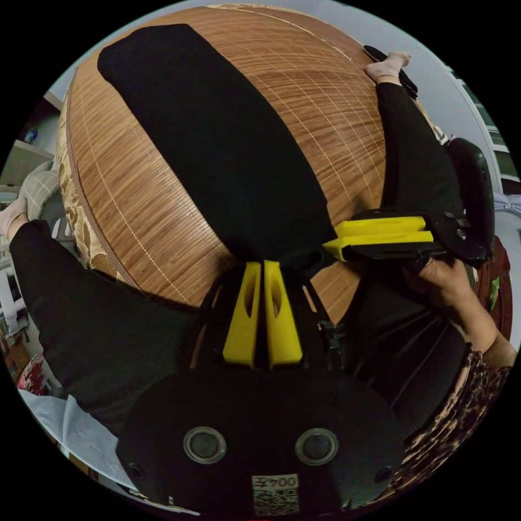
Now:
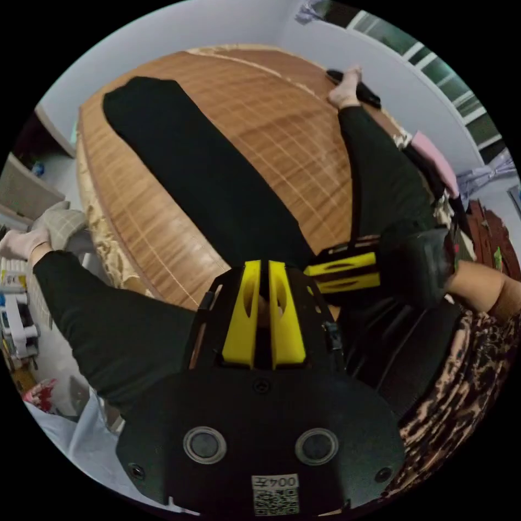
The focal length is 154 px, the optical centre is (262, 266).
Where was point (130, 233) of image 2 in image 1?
[98, 195]
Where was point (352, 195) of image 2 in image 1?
[384, 178]
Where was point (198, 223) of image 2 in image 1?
[188, 179]
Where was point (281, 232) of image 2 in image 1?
[303, 206]
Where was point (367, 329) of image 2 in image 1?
[380, 338]
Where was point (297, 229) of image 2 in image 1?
[323, 204]
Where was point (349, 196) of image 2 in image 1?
[382, 178]
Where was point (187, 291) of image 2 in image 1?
[169, 276]
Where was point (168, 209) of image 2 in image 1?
[148, 160]
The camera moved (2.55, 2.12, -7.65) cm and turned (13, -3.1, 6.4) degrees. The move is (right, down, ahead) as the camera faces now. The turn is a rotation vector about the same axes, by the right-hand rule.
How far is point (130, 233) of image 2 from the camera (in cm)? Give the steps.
In image 1: (98, 195)
Lens distortion: too large to triangulate
Estimated depth ~ 23.0 cm
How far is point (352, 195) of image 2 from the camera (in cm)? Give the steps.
In image 1: (384, 178)
Lens distortion: too large to triangulate
Estimated depth ~ 35.3 cm
